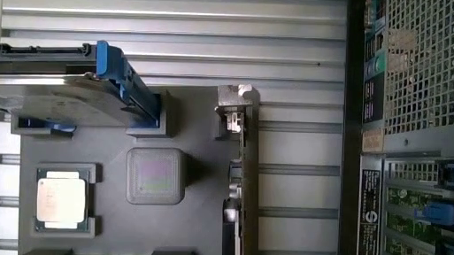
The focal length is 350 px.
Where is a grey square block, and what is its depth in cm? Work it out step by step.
Pixel: (154, 173)
Endpoints: (126, 176), (184, 176)
Size in the image = 184 − 126 = 58 px
True size ≈ 2.9 cm
Distance from the camera = focal length × true size / size in the image = 350 × 2.9 / 58 = 17.5 cm
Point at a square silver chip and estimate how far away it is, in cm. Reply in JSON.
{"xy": [64, 198], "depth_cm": 29.6}
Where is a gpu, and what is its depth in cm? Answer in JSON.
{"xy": [240, 191], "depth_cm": 24.1}
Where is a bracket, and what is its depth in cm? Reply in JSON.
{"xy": [234, 107], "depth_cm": 20.6}
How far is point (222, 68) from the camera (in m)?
0.322
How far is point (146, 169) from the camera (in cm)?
17.5
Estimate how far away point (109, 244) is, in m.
0.309
